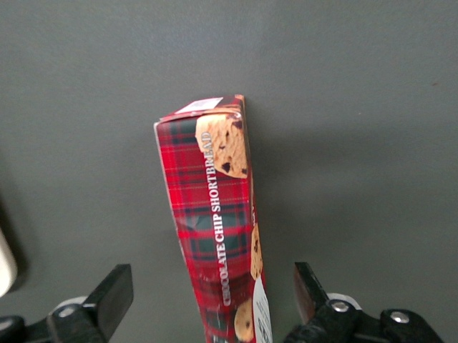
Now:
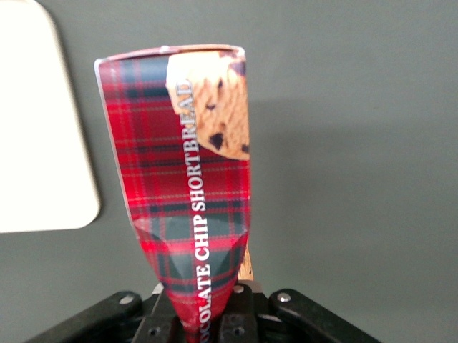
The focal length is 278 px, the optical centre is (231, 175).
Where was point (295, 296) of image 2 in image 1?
on the gripper
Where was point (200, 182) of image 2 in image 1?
moved
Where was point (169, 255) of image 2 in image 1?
moved
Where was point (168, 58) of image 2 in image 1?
moved
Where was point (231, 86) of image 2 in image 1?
moved
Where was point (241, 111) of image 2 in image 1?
moved
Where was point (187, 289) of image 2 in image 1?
moved
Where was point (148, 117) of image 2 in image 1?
moved
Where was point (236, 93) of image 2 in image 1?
moved
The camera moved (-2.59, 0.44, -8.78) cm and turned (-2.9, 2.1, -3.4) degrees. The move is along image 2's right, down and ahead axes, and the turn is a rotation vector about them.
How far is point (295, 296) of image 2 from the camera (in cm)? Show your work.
Same point in image 1: it moves with the camera, so can't triangulate
Estimated depth ≈ 10.9 cm
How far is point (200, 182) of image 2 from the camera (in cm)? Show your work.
Same point in image 1: it moved, so can't triangulate
Estimated depth ≈ 8.1 cm
